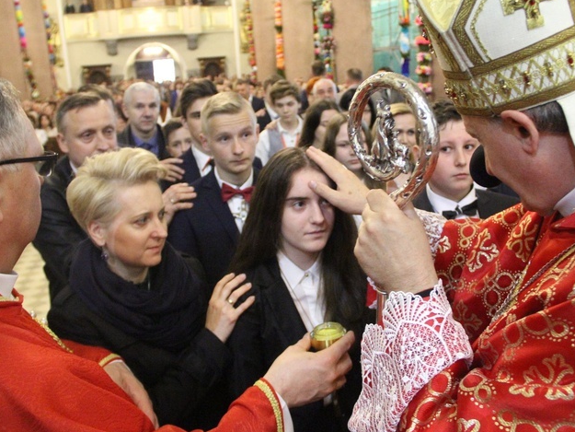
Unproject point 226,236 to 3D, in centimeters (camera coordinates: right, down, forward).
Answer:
(-31, 10, 294)

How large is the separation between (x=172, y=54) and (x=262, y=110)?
894 inches

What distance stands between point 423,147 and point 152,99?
159 inches

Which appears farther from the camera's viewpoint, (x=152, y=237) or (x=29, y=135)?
(x=152, y=237)

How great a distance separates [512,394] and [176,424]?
4.75ft

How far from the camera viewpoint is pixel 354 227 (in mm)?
2297

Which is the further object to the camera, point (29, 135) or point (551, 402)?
point (29, 135)

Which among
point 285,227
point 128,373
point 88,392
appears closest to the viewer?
point 88,392

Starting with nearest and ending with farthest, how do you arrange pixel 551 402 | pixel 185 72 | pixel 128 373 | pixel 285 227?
pixel 551 402, pixel 128 373, pixel 285 227, pixel 185 72

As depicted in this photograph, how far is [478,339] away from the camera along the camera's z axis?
1174mm

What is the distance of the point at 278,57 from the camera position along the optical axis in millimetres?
13875

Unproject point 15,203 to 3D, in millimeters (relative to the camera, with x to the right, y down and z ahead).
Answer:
(-573, -27, 1221)

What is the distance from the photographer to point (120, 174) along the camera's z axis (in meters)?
2.15

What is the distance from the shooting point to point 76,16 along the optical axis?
28.2 metres

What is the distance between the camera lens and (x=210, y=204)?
3.04m

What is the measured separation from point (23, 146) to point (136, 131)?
12.6ft

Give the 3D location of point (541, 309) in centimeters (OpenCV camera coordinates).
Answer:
(47, 17, 103)

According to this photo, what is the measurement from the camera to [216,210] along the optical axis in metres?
3.02

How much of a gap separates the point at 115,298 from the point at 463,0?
151 centimetres

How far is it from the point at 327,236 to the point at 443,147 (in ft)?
3.24

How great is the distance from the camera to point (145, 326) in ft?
6.72

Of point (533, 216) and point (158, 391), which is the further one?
point (158, 391)

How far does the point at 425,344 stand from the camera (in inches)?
43.1
